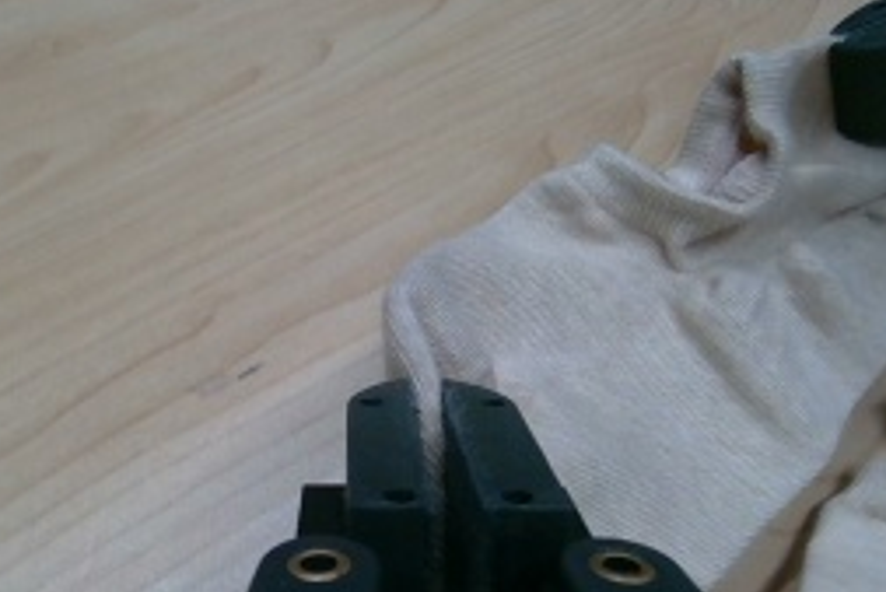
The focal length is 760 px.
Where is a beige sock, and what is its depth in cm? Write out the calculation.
Position in the image: (681, 303)
Opposite edges: (540, 183), (847, 416)
Size in the image = √((847 − 540)² + (416 − 183)²) = 385 px
Real size ≈ 8.0 cm
Distance = focal length × real size ÷ size in the image = 760 × 8.0 ÷ 385 = 15.8 cm
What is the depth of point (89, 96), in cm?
26.3
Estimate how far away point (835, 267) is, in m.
0.168
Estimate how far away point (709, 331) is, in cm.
15.5
